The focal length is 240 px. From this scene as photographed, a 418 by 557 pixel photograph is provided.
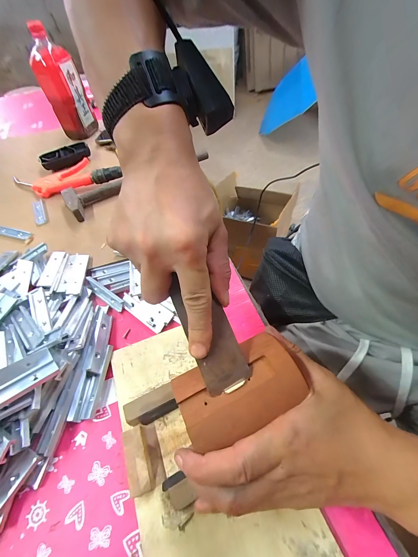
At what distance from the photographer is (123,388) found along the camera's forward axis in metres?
0.270

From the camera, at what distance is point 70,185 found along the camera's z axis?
47.7cm

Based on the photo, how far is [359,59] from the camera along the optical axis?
0.508ft

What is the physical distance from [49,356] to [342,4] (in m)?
0.367

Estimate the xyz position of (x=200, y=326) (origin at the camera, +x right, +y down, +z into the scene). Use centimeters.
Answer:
(-0.6, 3.8, 18.7)

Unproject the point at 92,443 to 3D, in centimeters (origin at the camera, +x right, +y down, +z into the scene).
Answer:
(-12.1, 17.1, 24.7)

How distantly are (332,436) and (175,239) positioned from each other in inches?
7.12

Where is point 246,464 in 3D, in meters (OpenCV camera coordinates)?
(0.025, 0.126, 0.161)

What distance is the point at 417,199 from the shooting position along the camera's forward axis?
0.610ft

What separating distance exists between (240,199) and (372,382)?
38.04 inches

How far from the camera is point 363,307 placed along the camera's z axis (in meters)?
0.319

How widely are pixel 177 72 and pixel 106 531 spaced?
40.1 centimetres

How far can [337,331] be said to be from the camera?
36.9 cm

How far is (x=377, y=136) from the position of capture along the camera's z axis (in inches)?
7.06

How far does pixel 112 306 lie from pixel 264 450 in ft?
0.844

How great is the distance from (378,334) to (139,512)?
34.3 cm

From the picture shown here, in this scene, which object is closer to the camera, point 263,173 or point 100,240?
point 100,240

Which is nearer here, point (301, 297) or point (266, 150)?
point (301, 297)

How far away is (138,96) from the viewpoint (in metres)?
0.178

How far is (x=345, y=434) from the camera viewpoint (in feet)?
0.576

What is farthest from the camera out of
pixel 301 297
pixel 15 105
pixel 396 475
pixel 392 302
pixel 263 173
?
pixel 263 173

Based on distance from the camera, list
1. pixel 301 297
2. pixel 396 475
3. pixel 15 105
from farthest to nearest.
pixel 15 105
pixel 301 297
pixel 396 475

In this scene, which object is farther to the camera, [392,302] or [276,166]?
[276,166]
